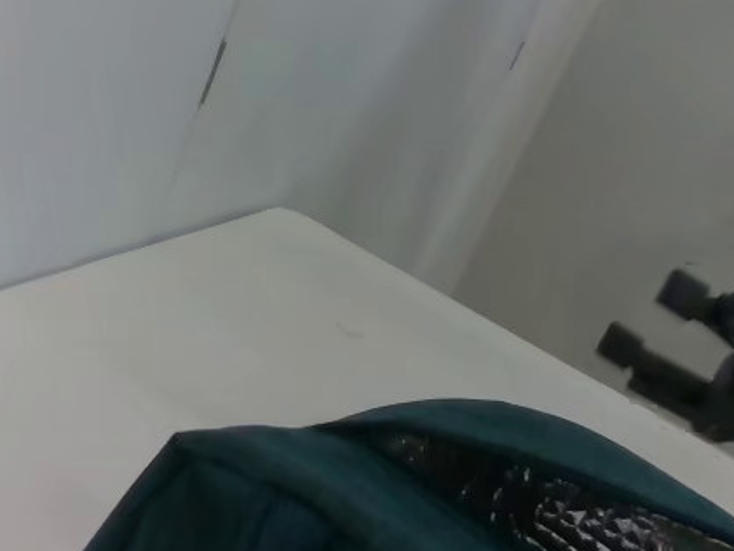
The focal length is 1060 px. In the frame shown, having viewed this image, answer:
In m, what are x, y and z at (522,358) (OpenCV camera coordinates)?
(0.117, 0.063, 0.825)

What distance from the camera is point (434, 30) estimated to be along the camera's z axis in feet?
3.35

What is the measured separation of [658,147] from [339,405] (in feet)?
4.00

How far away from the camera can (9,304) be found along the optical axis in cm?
57.6

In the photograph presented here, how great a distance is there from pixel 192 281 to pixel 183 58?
0.15 meters

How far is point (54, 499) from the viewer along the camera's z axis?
0.46 metres

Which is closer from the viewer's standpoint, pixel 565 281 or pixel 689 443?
pixel 689 443

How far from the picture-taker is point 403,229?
52.32 inches

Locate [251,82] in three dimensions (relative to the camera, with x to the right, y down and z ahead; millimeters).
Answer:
(-80, -134, 729)

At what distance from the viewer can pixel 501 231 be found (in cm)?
185.7

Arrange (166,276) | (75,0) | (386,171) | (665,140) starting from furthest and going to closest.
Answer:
1. (665,140)
2. (386,171)
3. (166,276)
4. (75,0)

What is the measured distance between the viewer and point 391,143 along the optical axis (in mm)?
1091

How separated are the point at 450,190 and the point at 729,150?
1.658 ft

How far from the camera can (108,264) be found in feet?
2.20

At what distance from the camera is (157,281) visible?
0.68 metres

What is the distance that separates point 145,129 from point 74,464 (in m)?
0.23

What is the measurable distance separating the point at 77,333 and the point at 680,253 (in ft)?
4.39

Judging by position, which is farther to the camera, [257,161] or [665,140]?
[665,140]

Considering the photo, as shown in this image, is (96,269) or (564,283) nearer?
(96,269)

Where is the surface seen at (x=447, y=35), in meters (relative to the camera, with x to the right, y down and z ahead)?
(0.080, -0.240, 1.066)

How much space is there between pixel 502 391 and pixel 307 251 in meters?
0.19

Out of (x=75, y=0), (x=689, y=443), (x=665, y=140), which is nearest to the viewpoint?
(x=75, y=0)

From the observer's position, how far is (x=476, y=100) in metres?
1.31
